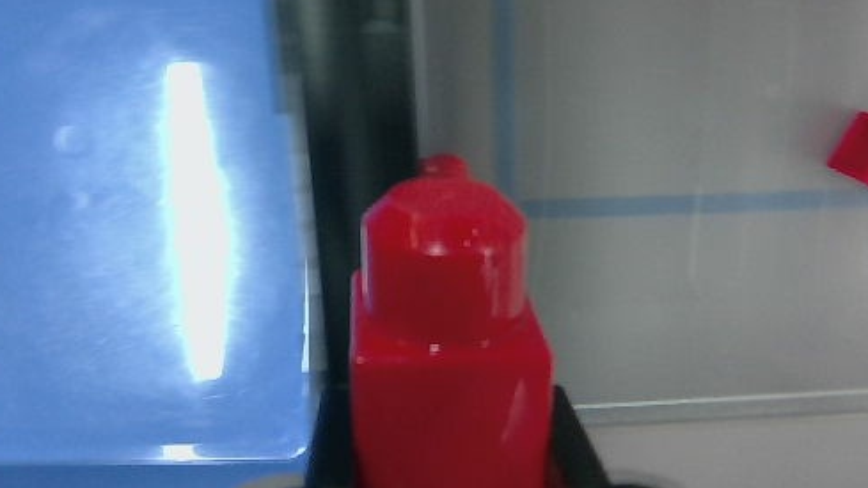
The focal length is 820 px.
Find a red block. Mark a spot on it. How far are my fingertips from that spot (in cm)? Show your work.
Where the fingertips would meet: at (441, 435), depth ≈ 16.0 cm
Red block: at (449, 371), depth ≈ 12.7 cm
Forward = object depth - fingertip depth = 12.7 - 16.0 = -3.3 cm
Right of the fingertips ≈ -0.1 cm
Down from the fingertips ≈ -2.2 cm
Total distance = sqrt(forward^2 + right^2 + down^2) = sqrt((-3.3)^2 + (-0.1)^2 + (-2.2)^2) = 4.0 cm
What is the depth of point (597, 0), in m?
0.385
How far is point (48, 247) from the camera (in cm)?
39.9
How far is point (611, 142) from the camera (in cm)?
39.8
